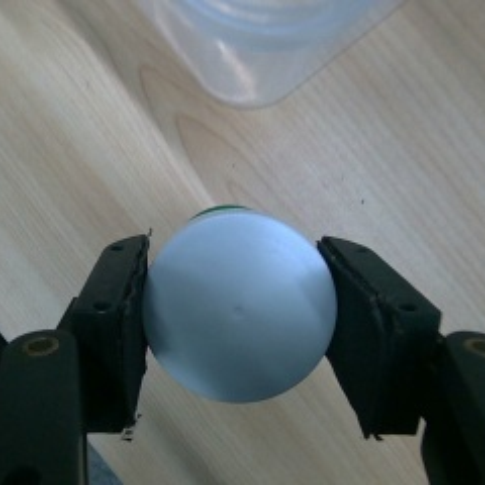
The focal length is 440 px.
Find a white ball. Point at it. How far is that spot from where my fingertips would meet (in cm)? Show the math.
Where the fingertips would meet: at (230, 267), depth ≈ 11.2 cm
White ball: at (239, 300), depth ≈ 8.1 cm
Ahead = object depth − fingertip depth = 8.1 − 11.2 = -3.1 cm
Right of the fingertips ≈ -0.1 cm
Down from the fingertips ≈ 0.4 cm
Straight-line distance = √(ahead² + right² + down²) = √((-3.1)² + (-0.1)² + 0.4²) = 3.1 cm
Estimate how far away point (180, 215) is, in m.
0.206
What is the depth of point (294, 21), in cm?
19.7
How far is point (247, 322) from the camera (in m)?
0.081
